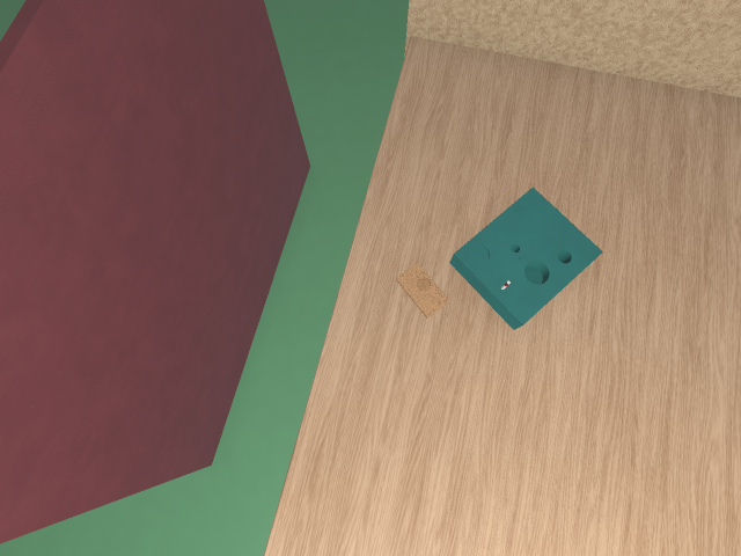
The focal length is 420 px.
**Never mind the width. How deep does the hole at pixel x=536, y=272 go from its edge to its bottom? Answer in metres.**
0.030 m

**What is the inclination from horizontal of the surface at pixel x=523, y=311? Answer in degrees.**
0 deg

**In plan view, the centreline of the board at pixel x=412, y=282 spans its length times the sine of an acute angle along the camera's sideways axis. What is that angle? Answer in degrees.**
34 deg

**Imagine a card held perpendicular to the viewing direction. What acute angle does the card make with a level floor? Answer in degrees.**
17 deg

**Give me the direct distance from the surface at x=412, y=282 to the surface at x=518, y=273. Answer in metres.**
0.186 m

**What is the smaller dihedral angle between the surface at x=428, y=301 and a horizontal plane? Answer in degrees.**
0 deg

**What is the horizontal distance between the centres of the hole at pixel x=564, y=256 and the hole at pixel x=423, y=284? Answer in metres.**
0.249 m

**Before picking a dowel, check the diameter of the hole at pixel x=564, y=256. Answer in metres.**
0.025 m

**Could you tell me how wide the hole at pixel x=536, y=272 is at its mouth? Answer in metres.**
0.043 m

